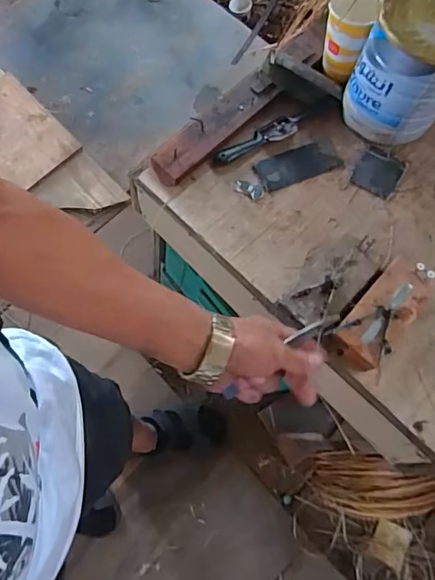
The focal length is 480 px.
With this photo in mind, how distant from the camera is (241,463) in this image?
4.223ft

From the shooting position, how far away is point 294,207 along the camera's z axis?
62.1 cm

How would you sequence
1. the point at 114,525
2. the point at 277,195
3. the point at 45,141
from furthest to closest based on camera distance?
1. the point at 45,141
2. the point at 114,525
3. the point at 277,195

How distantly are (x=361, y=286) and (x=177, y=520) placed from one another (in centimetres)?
92.0

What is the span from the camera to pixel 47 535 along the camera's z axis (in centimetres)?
42.0

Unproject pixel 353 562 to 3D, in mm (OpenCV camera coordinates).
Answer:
(307, 615, 1253)

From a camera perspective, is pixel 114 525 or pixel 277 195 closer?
pixel 277 195

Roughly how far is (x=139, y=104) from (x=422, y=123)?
1.153 m

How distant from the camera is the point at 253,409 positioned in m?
1.315

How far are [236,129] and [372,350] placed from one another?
33.0cm

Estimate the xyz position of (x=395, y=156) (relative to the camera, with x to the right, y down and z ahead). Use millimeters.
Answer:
(238, -183, 649)

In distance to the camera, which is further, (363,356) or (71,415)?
(363,356)

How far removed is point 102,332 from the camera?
41.5 centimetres

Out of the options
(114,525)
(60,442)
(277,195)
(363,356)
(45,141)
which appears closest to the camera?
(60,442)

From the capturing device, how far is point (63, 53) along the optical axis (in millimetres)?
1554

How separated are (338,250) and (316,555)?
3.128 feet

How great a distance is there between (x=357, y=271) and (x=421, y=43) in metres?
0.264

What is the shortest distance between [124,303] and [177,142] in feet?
0.992

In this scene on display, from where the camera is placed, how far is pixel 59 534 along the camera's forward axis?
43.6cm

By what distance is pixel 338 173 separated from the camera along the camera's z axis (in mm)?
639

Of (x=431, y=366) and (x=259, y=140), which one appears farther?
(x=259, y=140)

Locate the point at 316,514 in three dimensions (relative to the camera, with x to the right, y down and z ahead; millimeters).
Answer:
(235, 535, 1301)

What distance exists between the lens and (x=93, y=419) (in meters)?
0.611
